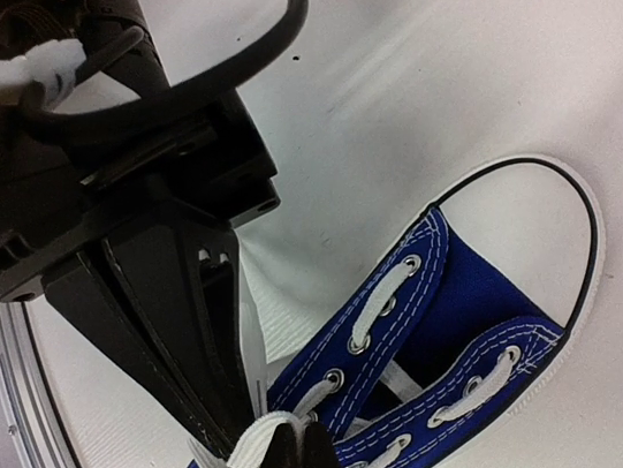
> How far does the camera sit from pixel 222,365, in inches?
4.9
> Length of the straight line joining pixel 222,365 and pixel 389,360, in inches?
2.2
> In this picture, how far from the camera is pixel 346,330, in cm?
14.1
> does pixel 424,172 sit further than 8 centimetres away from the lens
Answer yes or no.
Yes.
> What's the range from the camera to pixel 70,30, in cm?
10.4
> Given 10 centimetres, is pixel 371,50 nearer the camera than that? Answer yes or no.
No.
